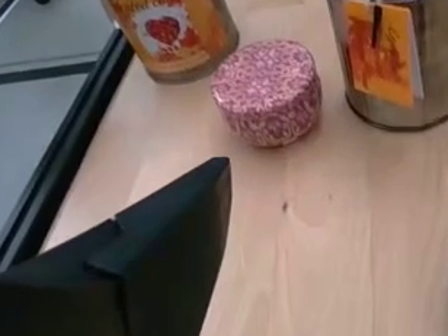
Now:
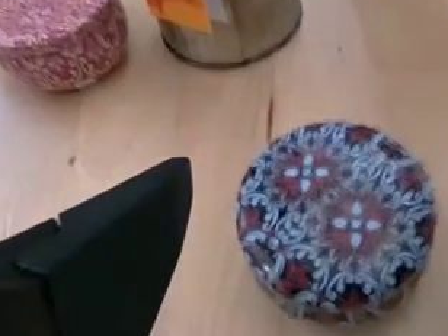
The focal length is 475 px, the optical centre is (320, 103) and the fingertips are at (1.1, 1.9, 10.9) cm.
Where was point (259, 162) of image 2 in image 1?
out of view
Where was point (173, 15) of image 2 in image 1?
[376, 90]
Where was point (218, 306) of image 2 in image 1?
out of view
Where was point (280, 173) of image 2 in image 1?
out of view
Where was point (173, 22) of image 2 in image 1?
[370, 94]
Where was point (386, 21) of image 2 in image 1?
out of view
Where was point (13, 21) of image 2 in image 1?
[243, 90]
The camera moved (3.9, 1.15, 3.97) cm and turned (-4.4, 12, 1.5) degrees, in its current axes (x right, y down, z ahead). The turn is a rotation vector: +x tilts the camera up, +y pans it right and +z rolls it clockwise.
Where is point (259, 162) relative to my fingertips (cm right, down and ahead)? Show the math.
Same point in image 1: out of view, so can't triangulate
Depth by eye ≈ 15.5 cm
Right of the camera = (x − centre x) × depth ÷ focal length = (259 − 320) × 15.5 ÷ 475 = -2.0 cm
Down from the camera = (y − centre y) × depth ÷ focal length = (162 − 103) × 15.5 ÷ 475 = 1.9 cm
Offset = (right, down, depth) − fingertips = (-2.0, 1.9, 15.5) − (1.1, 1.9, 10.9) = (-3.1, 0.0, 4.6) cm
Is that point where the fingertips would close? no
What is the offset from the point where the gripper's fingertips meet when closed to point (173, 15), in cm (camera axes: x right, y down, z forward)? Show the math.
Same point in image 1: (376, 90)
Lens distortion: small
Corrected for the turn = (376, 90) rotated by (4.4, -12, -1.5) degrees = (275, 53)
Disparity in x = 275 − 173 = 102 px
Pixels from centre = 275 − 320 = -45 px
Depth = (focal length × move right − pixels from centre × move ahead) ÷ disparity = (475 × 3.9 − (-45) × 3.97) ÷ 102 = (1852.5 − (-178.65)) ÷ 102 = 2031.15 ÷ 102 = 19.9 cm
Right of the camera = (x − centre x) × depth ÷ focal length = (173 − 320) × 19.9 ÷ 475 = -6.2 cm
Down from the camera = (y − centre y) × depth ÷ focal length = (15 − 103) × 19.9 ÷ 475 = -3.7 cm
Offset = (right, down, depth) − fingertips = (-6.2, -3.7, 19.9) − (1.1, 1.9, 10.9) = (-7.3, -5.6, 9.0) cm
Is that point where the fingertips would close? no
